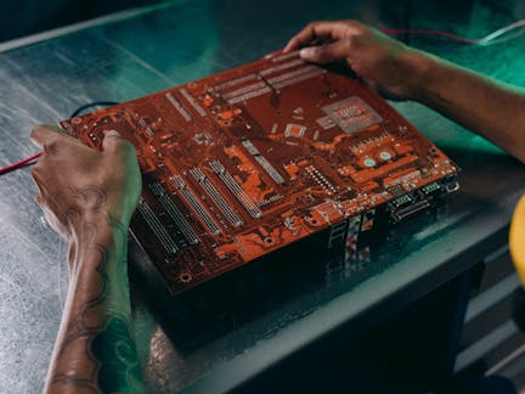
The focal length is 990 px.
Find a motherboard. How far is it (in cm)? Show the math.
Position in the image: (265, 165)
Edge pixels: (75, 136), (440, 151)
Apparent size = √((440 − 75)² + (151 − 136)²) = 365 px
Physical size ≈ 31.0 cm
Depth = focal length × physical size ÷ apparent size = 990 × 31.0 ÷ 365 = 84.1 cm
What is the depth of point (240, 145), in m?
0.858
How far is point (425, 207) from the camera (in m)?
0.857
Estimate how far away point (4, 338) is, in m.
0.773
